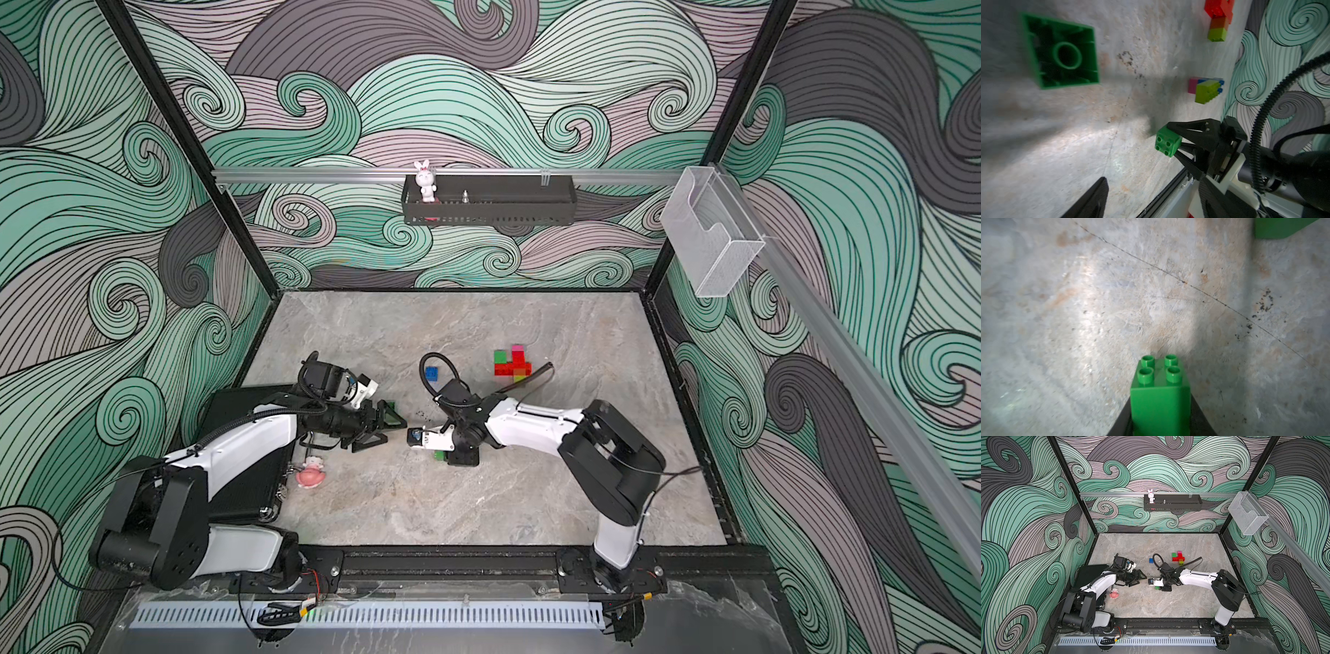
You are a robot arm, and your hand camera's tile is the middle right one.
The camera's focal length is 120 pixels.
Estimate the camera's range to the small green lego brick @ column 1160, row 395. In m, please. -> 0.066 m
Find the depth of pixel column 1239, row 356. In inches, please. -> 4.8 in
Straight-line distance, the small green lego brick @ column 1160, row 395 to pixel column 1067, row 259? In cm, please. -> 11.9 cm
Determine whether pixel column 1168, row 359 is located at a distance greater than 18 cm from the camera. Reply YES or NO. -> NO
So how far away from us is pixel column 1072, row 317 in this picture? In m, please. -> 0.103 m
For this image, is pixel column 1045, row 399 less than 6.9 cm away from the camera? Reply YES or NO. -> NO
